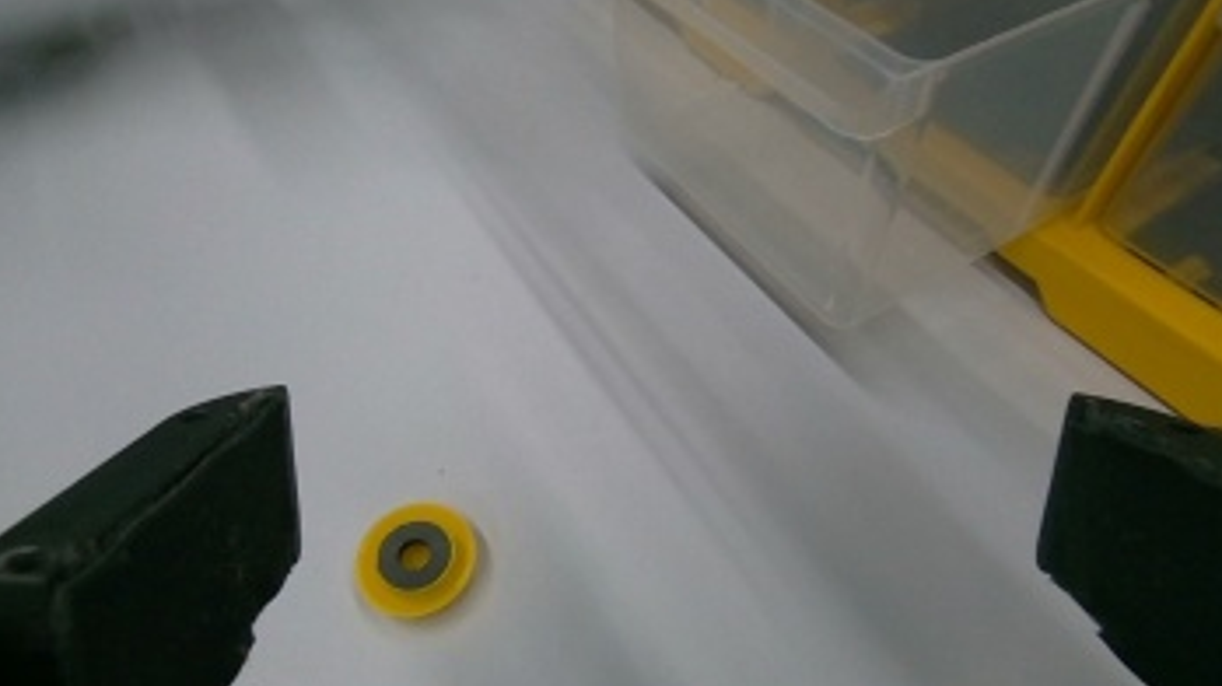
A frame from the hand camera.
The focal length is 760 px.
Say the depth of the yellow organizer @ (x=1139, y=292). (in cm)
Close to 21.1 centimetres.
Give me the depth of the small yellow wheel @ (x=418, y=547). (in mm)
I'd estimate 193 millimetres.
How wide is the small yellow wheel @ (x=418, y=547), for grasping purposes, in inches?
Best guess: 1.1 inches.
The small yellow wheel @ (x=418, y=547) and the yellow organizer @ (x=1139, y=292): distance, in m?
I get 0.209 metres.
